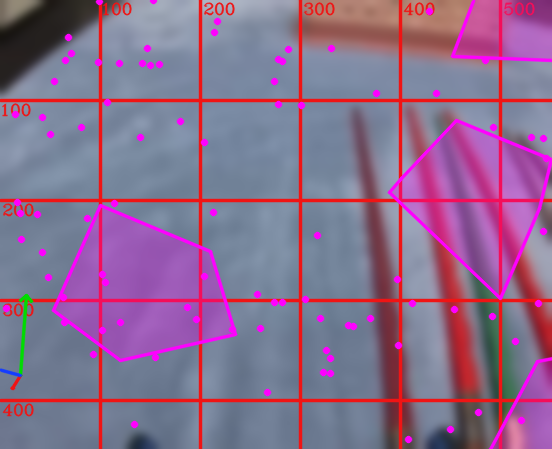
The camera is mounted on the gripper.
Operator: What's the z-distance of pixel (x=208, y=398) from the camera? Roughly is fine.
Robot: 14 cm
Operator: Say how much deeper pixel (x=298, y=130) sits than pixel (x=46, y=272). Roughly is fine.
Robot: 8 cm
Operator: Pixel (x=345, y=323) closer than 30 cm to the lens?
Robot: Yes
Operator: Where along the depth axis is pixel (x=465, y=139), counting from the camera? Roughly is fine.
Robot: 26 cm
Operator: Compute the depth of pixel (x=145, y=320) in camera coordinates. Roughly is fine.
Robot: 16 cm
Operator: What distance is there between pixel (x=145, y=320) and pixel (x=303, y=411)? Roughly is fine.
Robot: 7 cm
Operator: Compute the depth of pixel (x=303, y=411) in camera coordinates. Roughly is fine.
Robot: 14 cm
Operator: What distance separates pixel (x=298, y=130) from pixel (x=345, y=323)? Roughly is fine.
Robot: 13 cm
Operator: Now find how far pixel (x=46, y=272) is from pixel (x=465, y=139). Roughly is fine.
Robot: 23 cm
